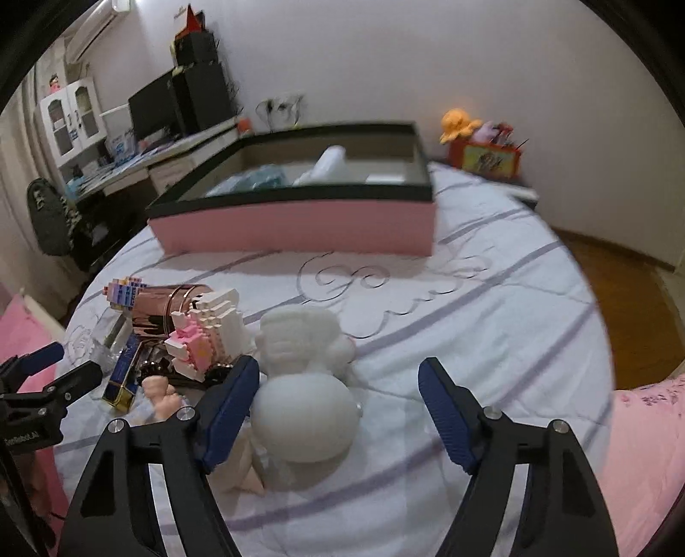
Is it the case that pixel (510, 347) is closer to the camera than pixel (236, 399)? No
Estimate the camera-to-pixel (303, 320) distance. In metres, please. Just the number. 0.116
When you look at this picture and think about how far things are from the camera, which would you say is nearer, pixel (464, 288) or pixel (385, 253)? pixel (464, 288)
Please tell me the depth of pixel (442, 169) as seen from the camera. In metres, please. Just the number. 0.301
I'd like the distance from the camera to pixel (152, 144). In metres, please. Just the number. 1.227
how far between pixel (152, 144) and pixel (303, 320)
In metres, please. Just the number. 1.929
